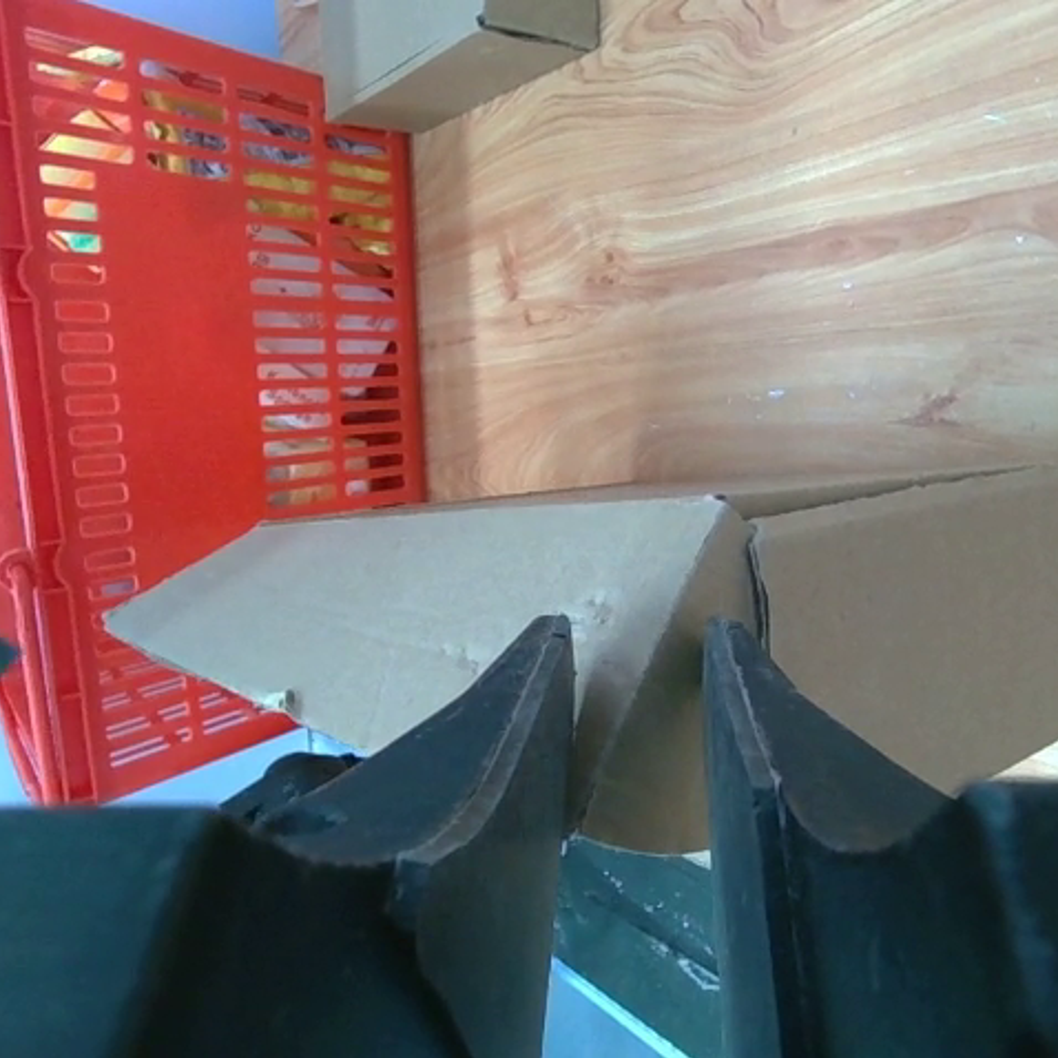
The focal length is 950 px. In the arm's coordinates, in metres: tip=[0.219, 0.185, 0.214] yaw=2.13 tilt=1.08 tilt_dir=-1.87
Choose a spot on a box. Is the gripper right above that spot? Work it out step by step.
Box: at (974, 598)
Going straight down, the gripper lands at: (607, 638)
Error right in the picture ≈ 0.015 m
Error up in the picture ≈ -0.002 m
Picture right, in the arm's axes = (cos(yaw), sin(yaw)) = (cos(2.13), sin(2.13)) = (-0.531, 0.848)
Picture up, in the arm's axes = (-sin(yaw), cos(yaw)) = (-0.848, -0.531)
Move = error right × picture right + error up × picture up = 0.015 × (-0.531, 0.848) + (-0.002) × (-0.848, -0.531) = (-0.006, 0.014) m
Goal = tip + move = (0.219, 0.185) + (-0.006, 0.014) = (0.213, 0.199) m
Length of the move = √((-0.006)² + 0.014²) = 0.015 m
Lined up (within 0.02 m)? 0.015 < 0.02, so yes
